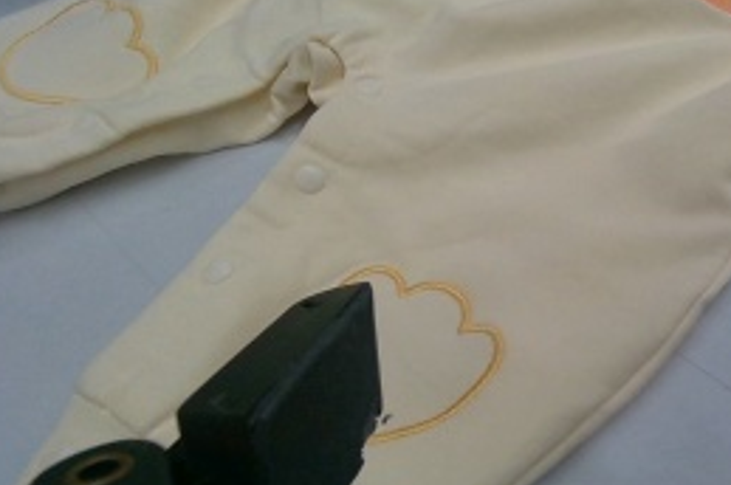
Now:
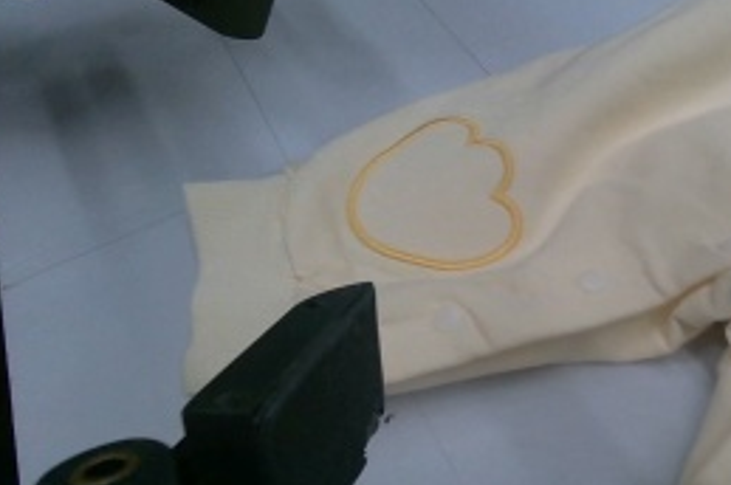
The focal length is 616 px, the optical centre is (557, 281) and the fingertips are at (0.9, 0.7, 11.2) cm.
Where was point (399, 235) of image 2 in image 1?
[48, 86]
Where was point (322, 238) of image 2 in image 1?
out of view
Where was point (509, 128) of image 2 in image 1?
out of view
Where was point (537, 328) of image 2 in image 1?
[155, 113]
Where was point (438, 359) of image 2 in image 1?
[75, 149]
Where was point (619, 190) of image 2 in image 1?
[234, 23]
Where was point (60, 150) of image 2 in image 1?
out of view
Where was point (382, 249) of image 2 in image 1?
[32, 97]
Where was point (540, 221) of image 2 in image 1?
[173, 57]
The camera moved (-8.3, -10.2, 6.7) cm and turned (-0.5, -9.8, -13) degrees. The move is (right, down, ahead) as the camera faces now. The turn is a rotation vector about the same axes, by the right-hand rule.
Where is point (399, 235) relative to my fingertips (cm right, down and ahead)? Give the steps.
In image 1: (48, 86)
Lens distortion: small
Corrected for the turn = (48, 86) rotated by (0.5, 9.8, 13) degrees = (252, 14)
Parallax in y = 14 − 235 = -221 px
Pixels from centre = 14 − 281 = -267 px
Depth = (focal length × move down − pixels from centre × move ahead) / parallax = (616 × (-10.2) − (-267) × 6.7) / (-221) = (-6283.2 − (-1788.9)) / (-221) = -4494.3 / (-221) = 20.3 cm
Right of the camera = (x − centre x) × depth / focal length = (399 − 557) × 20.3 / 616 = -5.2 cm
Down from the camera = (y − centre y) × depth / focal length = (235 − 281) × 20.3 / 616 = -1.5 cm
From the fingertips = (right, down, depth) − fingertips = (-5.2, -1.5, 20.3) − (0.9, 0.7, 11.2) = (-6.1, -2.2, 9.1) cm
Would the fingertips close on that exact spot? no
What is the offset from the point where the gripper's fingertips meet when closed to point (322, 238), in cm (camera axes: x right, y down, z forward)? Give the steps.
In image 1: out of view, so can't triangulate
Depth by eye ≈ 19.8 cm
Right of the camera = (x − centre x) × depth / focal length = (322 − 557) × 19.8 / 616 = -7.6 cm
Down from the camera = (y − centre y) × depth / focal length = (238 − 281) × 19.8 / 616 = -1.4 cm
From the fingertips = (right, down, depth) − fingertips = (-7.6, -1.4, 19.8) − (0.9, 0.7, 11.2) = (-8.5, -2.1, 8.6) cm
Would the fingertips close on that exact spot? no
